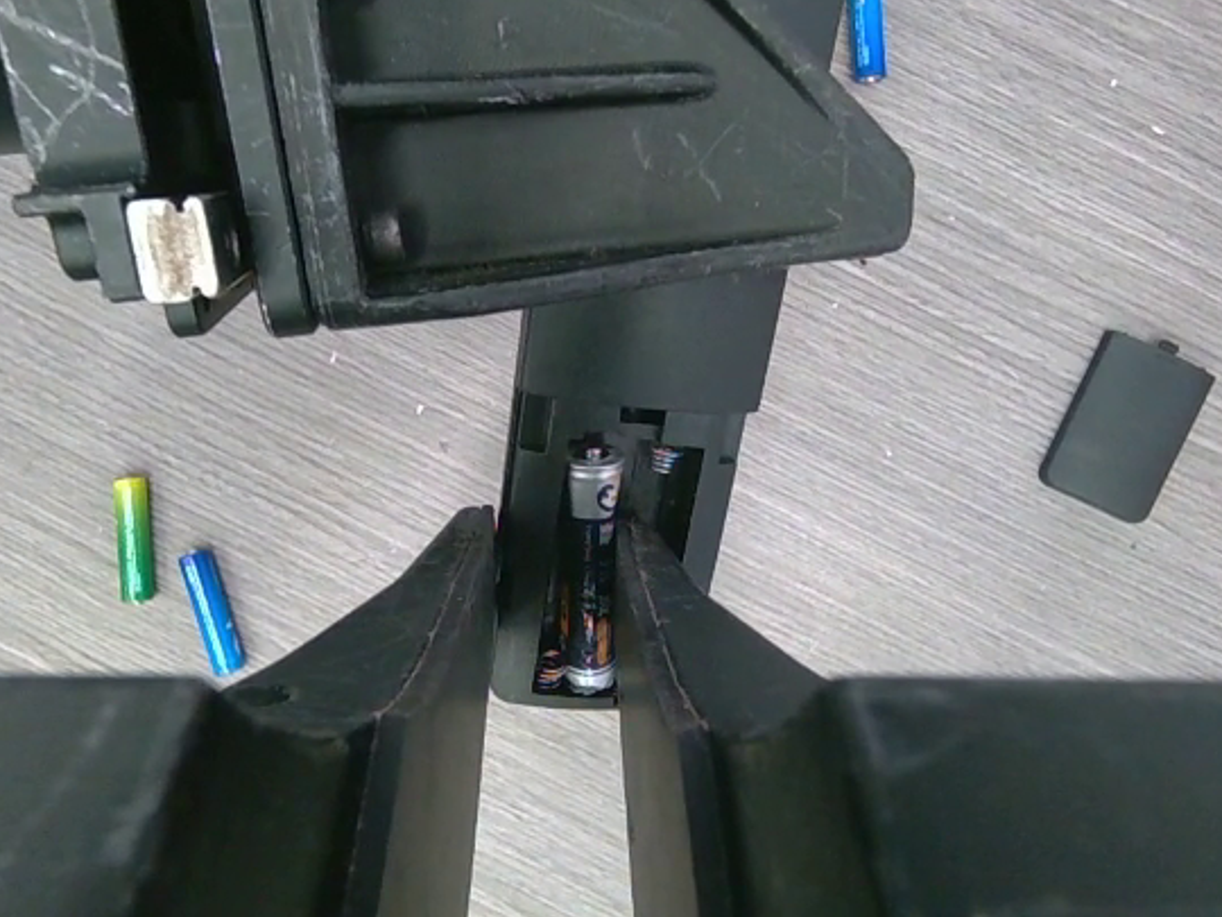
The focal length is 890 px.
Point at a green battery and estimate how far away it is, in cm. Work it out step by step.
Pixel: (130, 490)
Endpoints: (129, 476), (139, 600)
Apparent span = √((139 − 129)² + (600 − 476)²) = 124 px
Actual span ≈ 4.2 cm
Depth = focal length × actual span / apparent span = 890 × 4.2 / 124 = 30.1 cm
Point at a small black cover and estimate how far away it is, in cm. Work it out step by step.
Pixel: (1125, 426)
Endpoints: (1089, 503), (1166, 343)
Apparent span = √((1166 − 1089)² + (503 − 343)²) = 178 px
Actual span ≈ 5.8 cm
Depth = focal length × actual span / apparent span = 890 × 5.8 / 178 = 29.0 cm
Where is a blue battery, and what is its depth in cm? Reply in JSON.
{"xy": [870, 35], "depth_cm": 28.7}
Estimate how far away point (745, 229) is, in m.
0.116
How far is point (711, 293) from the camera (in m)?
0.129
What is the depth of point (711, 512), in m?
0.143
